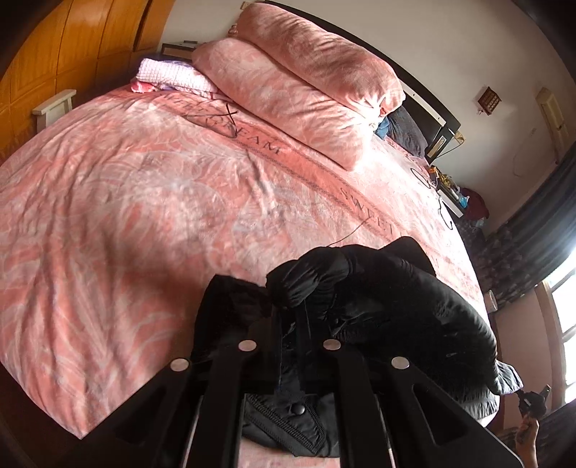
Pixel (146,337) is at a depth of 7.1 in.
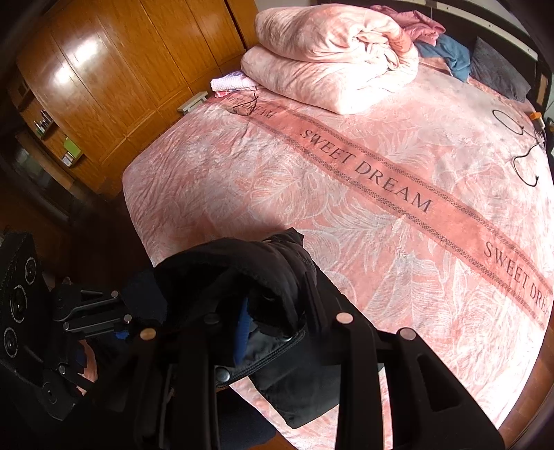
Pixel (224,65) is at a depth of 62.6 in.
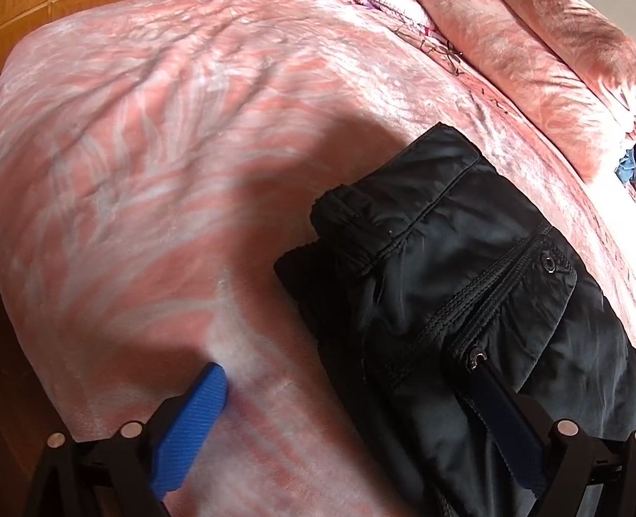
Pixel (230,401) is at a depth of 4.1 in.
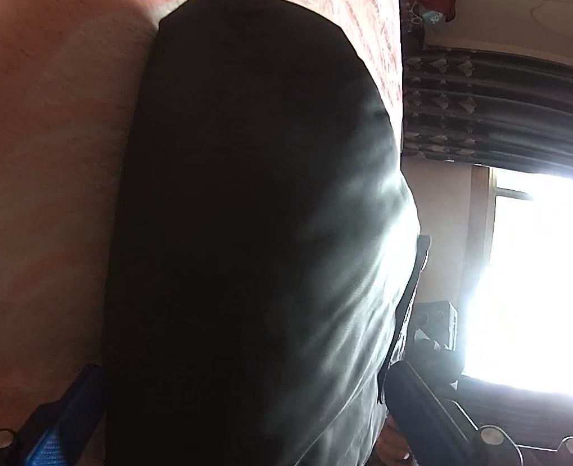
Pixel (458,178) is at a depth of 86.3 in.
